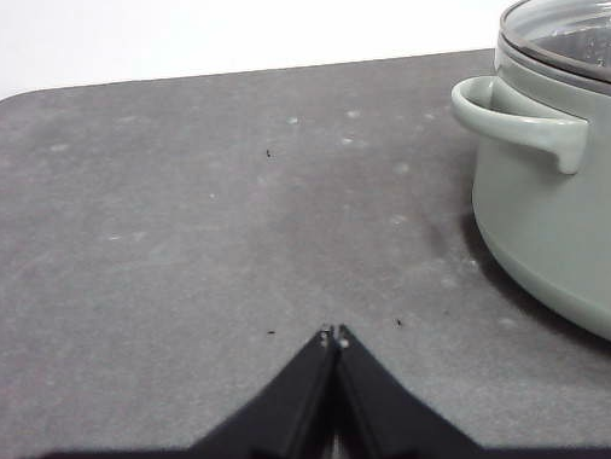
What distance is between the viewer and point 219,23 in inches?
28.93

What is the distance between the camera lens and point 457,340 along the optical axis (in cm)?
29.2

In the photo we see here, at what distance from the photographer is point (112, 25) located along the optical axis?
2.380 feet

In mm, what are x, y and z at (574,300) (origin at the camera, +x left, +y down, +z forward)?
(-130, 34, 260)

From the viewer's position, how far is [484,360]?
0.278 meters

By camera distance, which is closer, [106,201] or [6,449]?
[6,449]

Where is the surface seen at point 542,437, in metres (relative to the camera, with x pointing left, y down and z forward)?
(-0.105, 0.092, 0.237)

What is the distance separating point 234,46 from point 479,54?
33.0 cm

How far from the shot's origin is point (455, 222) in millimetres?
389

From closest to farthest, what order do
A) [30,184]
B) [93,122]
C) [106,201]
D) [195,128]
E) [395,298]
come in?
[395,298] → [106,201] → [30,184] → [195,128] → [93,122]

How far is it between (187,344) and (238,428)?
0.234 meters

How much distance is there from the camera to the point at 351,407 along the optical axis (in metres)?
0.094

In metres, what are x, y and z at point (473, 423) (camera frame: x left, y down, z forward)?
(-0.077, 0.089, 0.247)

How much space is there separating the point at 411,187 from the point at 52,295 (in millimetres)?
269

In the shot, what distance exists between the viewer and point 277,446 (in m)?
0.078

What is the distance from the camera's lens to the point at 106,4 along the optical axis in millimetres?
712

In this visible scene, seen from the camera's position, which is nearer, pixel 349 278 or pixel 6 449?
pixel 6 449

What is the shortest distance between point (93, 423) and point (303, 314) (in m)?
0.121

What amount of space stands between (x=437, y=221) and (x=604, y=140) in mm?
178

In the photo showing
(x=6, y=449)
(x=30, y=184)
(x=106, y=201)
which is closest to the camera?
(x=6, y=449)

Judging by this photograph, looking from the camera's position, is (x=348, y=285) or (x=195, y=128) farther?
(x=195, y=128)

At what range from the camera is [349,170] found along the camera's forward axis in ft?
1.557

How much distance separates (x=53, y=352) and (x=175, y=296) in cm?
7.3
